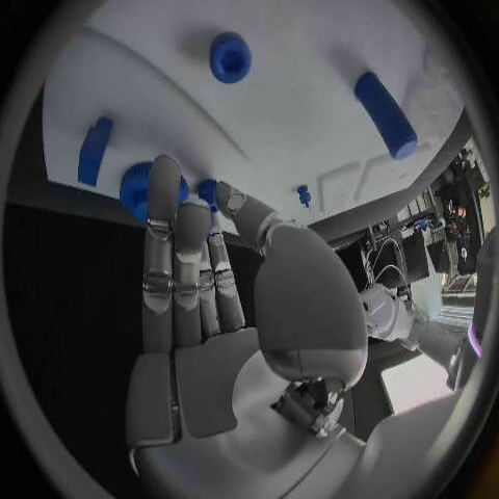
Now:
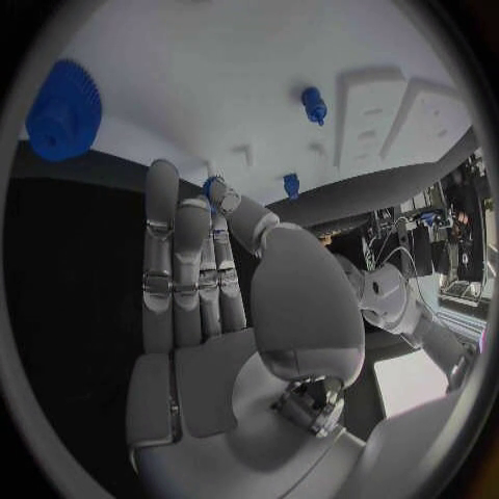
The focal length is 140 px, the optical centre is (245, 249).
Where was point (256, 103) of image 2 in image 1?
[272, 194]
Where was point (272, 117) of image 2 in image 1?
[280, 199]
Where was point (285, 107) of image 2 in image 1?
[288, 194]
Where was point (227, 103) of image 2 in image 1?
[256, 196]
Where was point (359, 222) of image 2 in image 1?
[356, 238]
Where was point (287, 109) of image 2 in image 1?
[289, 194]
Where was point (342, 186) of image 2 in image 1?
[331, 219]
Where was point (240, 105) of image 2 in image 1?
[263, 196]
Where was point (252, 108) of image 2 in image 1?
[269, 197]
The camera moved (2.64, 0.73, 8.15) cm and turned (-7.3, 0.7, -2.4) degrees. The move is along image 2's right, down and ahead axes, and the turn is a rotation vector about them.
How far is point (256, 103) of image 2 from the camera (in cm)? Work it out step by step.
In image 1: (272, 194)
Lens distortion: too large to triangulate
Estimated depth ≈ 7.6 cm
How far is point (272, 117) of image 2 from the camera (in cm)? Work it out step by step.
In image 1: (280, 199)
Lens distortion: too large to triangulate
Estimated depth ≈ 8.9 cm
